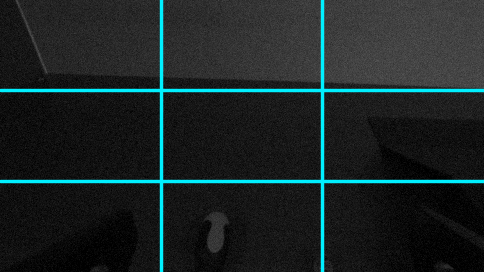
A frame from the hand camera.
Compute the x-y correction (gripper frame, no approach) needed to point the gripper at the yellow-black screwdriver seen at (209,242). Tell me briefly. Approximately 2.2 inches to the left and 5.1 inches down.
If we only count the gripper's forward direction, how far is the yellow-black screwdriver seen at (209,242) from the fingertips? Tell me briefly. 4.1 inches forward.
